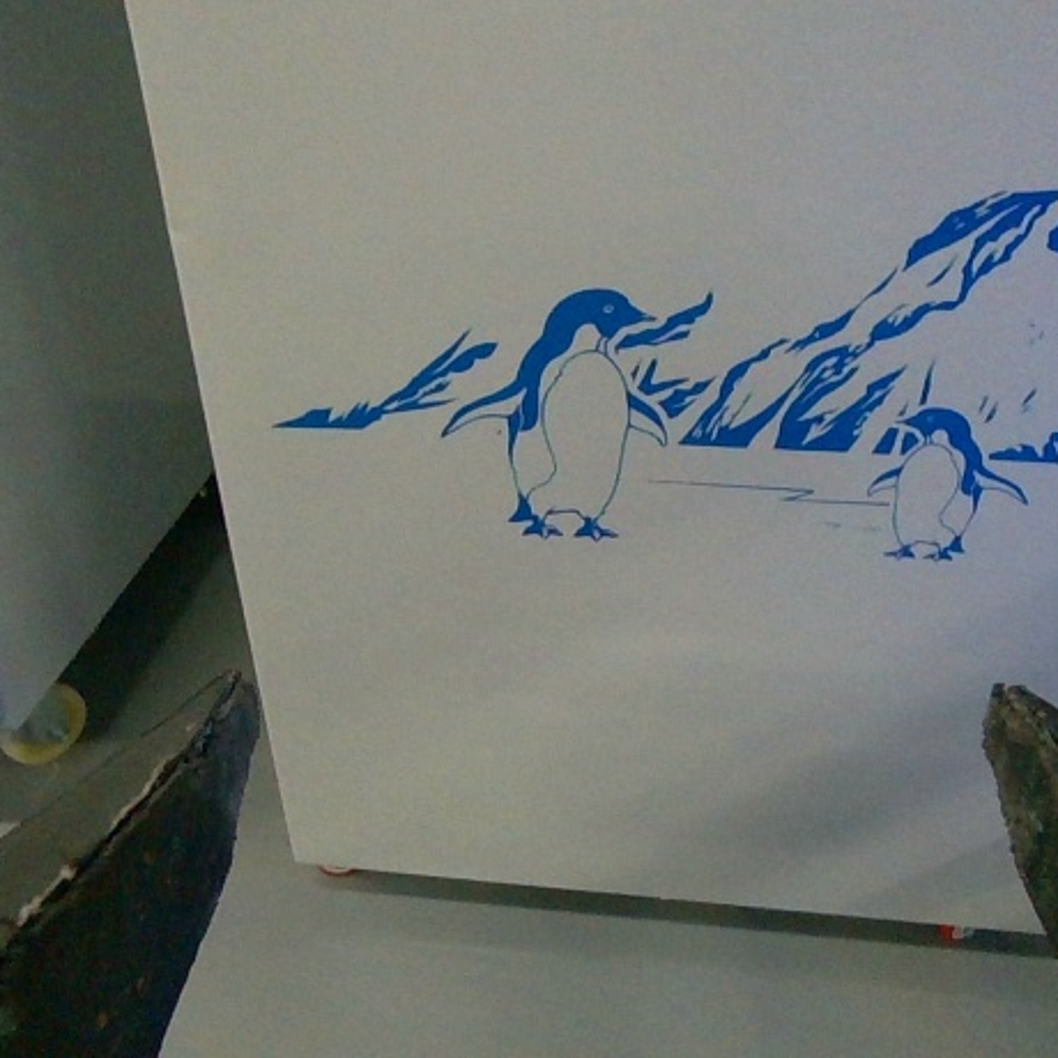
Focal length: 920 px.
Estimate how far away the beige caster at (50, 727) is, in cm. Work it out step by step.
Real span ≈ 7.0 cm
Opposite edges: (16, 760), (81, 698)
Apparent span = √((81 − 16)² + (760 − 698)²) = 90 px
Depth = focal length × real span / apparent span = 920 × 7.0 / 90 = 71.6 cm
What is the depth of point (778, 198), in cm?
35.9
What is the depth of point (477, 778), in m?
0.561
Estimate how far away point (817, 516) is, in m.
0.435
